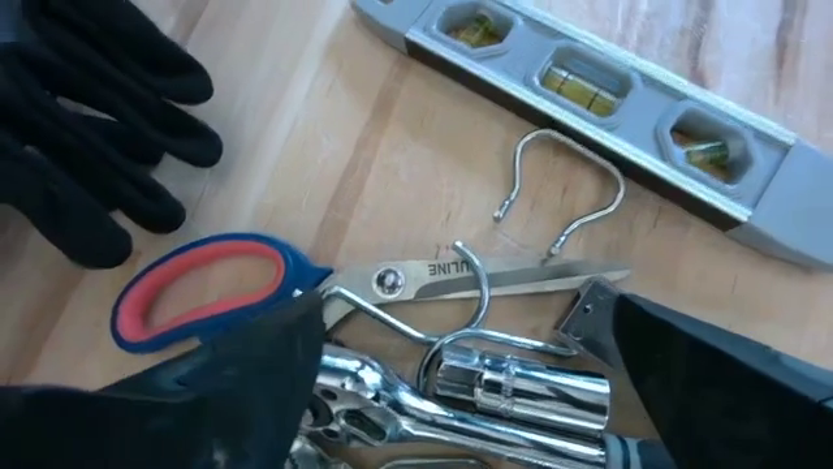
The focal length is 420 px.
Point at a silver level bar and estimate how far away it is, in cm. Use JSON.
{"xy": [698, 149], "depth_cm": 15.9}
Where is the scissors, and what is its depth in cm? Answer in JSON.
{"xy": [432, 279], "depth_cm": 16.5}
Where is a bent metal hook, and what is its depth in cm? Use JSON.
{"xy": [544, 132], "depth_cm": 17.5}
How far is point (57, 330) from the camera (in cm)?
18.2
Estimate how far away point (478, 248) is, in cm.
17.2
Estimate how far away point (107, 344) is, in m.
0.178
